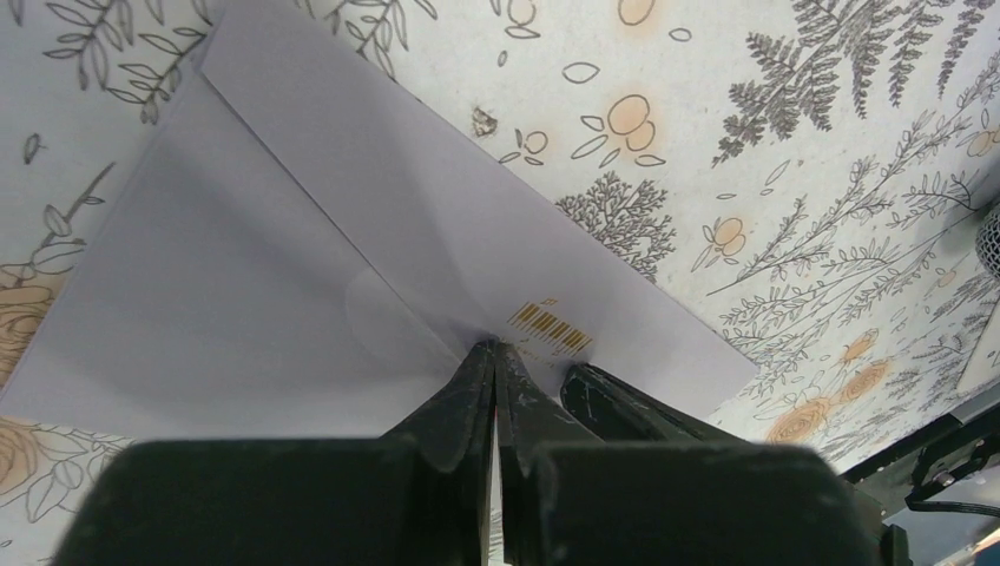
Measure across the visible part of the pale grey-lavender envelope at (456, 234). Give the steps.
True span: about 4.2 cm
Endpoints: (405, 301), (506, 171)
Span in pixels = sqrt((506 - 405)^2 + (301 - 171)^2) = 165 px
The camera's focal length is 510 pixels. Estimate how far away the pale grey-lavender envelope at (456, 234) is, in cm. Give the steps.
Distance from the camera = focal length * true span / span in pixels = 510 * 4.2 / 165 = 13.0 cm
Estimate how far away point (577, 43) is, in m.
0.108
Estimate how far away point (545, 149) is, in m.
0.121
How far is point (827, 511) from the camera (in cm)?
3.1
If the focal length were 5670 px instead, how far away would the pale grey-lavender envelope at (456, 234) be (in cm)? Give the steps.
Distance from the camera = focal length * true span / span in pixels = 5670 * 4.2 / 165 = 144.3 cm
